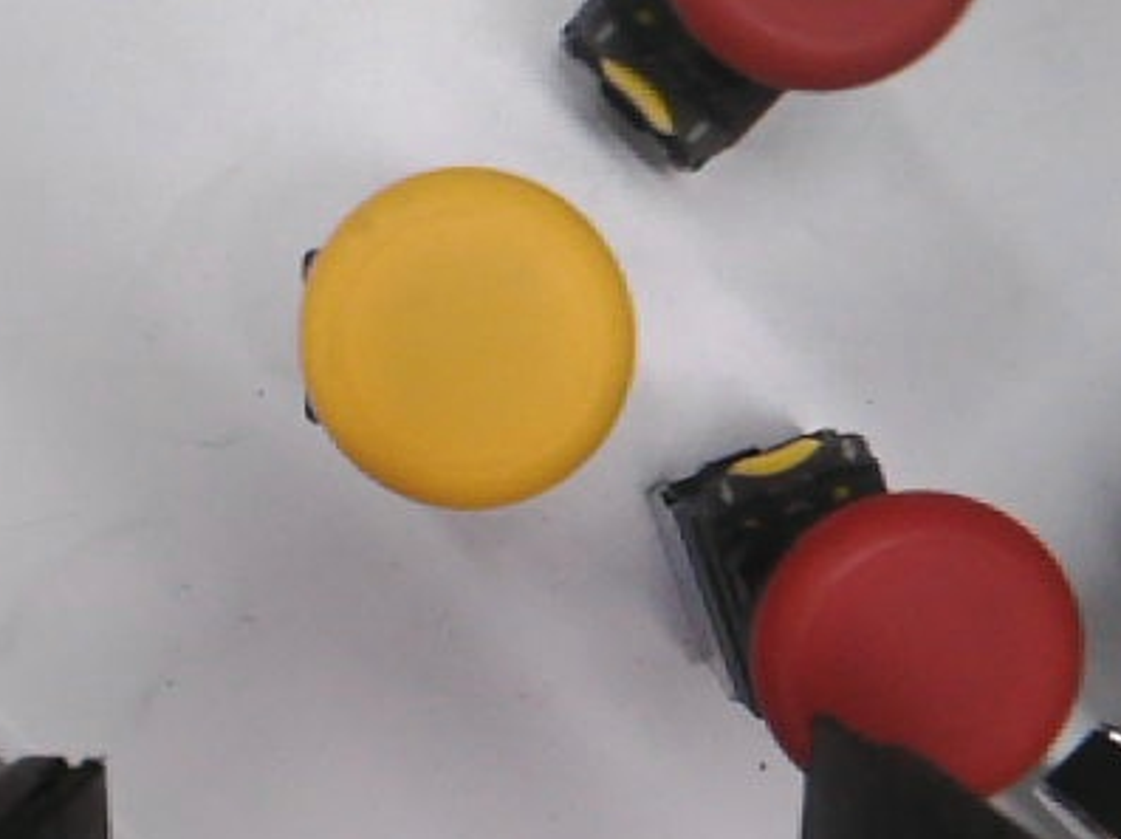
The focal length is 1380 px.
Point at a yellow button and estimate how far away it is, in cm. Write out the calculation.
Location: (467, 314)
Opposite edges: (468, 170), (468, 507)
Apparent span = 507 - 170 = 337 px
True span ≈ 3.8 cm
Depth = focal length · true span / apparent span = 1380 · 3.8 / 337 = 15.6 cm
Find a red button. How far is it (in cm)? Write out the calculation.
Location: (919, 620)
Opposite edges: (758, 613), (1082, 660)
Apparent span = √((1082 - 758)² + (660 - 613)²) = 327 px
True span ≈ 3.8 cm
Depth = focal length · true span / apparent span = 1380 · 3.8 / 327 = 16.0 cm
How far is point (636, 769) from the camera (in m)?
0.239
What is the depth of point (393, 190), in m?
0.155
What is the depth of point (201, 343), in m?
0.227
